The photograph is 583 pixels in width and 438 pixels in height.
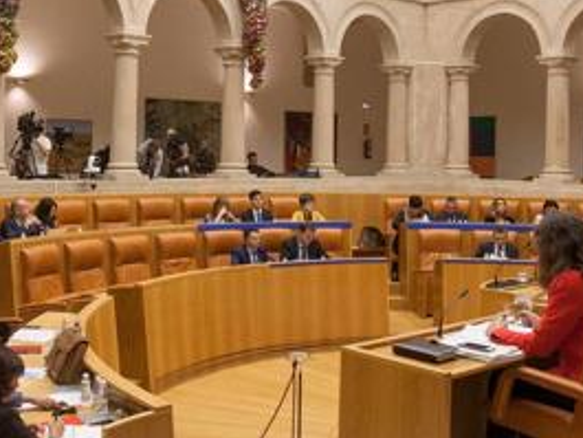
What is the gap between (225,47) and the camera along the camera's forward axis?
15813 mm

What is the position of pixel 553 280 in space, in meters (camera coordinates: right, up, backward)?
(1.27, -0.30, -4.66)

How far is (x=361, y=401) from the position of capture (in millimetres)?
4494

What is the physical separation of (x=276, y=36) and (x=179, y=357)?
14.7 metres

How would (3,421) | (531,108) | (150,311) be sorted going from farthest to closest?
(531,108)
(150,311)
(3,421)

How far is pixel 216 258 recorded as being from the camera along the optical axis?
10.4 metres

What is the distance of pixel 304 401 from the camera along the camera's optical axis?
774 centimetres

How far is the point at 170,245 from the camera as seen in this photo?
994 cm

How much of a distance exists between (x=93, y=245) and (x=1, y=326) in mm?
1510

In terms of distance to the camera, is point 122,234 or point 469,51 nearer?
point 122,234

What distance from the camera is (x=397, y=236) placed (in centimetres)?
1371

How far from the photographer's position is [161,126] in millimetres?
19063

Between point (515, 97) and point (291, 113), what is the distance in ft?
18.3

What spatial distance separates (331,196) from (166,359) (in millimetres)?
9193

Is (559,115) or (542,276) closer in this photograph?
(542,276)

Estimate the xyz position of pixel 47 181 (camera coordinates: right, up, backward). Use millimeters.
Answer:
(-3743, 572, -13102)

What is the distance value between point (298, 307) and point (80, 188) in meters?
5.37

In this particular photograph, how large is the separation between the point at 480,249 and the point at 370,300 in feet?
7.34

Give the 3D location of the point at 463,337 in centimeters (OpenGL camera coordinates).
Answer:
(90, -64, -497)

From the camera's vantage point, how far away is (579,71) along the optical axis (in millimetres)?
21541

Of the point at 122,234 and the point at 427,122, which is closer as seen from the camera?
the point at 122,234

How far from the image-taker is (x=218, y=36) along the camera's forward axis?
52.4ft

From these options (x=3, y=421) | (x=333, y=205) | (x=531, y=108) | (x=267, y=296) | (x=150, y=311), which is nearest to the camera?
(x=3, y=421)
